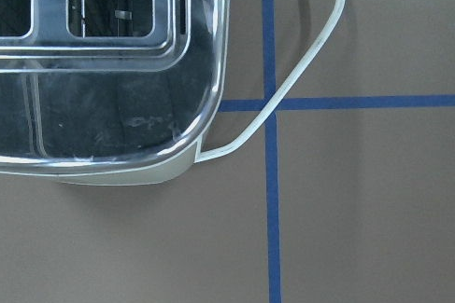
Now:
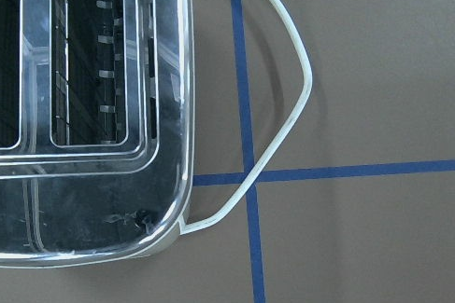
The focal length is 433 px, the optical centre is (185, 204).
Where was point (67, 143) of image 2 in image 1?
[84, 37]
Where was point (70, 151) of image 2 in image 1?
[89, 44]
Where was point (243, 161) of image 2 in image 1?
[264, 87]
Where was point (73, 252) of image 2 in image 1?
[91, 157]
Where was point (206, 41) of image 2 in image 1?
out of view
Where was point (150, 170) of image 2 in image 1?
[179, 68]
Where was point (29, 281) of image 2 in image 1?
[35, 205]
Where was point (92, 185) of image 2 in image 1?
[114, 84]
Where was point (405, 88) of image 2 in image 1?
[443, 12]
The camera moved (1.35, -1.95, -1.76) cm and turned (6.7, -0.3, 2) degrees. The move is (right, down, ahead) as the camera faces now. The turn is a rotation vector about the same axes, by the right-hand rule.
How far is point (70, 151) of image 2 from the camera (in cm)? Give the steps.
Same point in image 1: (89, 44)
Lens distortion: small
Without the rotation = (89, 44) rotated by (-6.7, 0.3, -2) degrees = (90, 103)
Disparity in y = 103 - 151 = -48 px
Pixels from centre = 103 - 204 = -101 px
Depth = (focal length × move down - pixels from centre × move ahead) / disparity = (433 × (-1.95) - (-101) × (-1.76)) / (-48) = (-844.35 - 177.76) / (-48) = -1022.11 / (-48) = 21.3 cm
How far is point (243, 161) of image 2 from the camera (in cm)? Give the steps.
Same point in image 1: (264, 87)
Lens distortion: small
Without the rotation = (264, 87) rotated by (-6.7, 0.3, -2) degrees = (261, 137)
Disparity in y = 137 - 161 = -24 px
Pixels from centre = 137 - 204 = -67 px
Depth = (focal length × move down - pixels from centre × move ahead) / disparity = (433 × (-1.95) - (-67) × (-1.76)) / (-24) = (-844.35 - 117.92) / (-24) = -962.27 / (-24) = 40.1 cm
